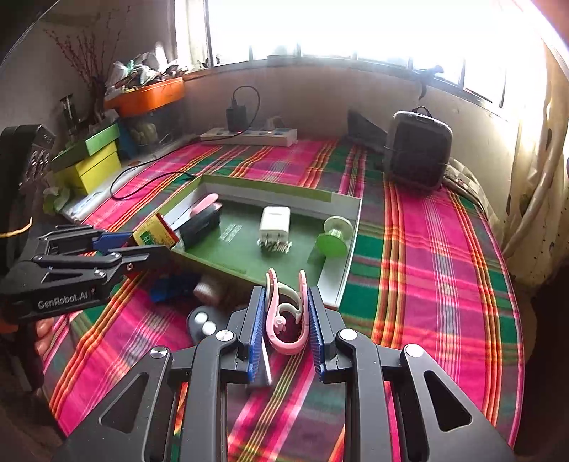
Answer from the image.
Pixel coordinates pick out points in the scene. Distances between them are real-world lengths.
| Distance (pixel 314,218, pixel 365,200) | 3.8 inches |
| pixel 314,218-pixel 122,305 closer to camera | pixel 122,305 |
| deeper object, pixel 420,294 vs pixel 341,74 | pixel 341,74 |
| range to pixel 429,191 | 12.8 inches |
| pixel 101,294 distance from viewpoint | 3.4 inches |
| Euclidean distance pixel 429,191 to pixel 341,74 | 13.5 inches |
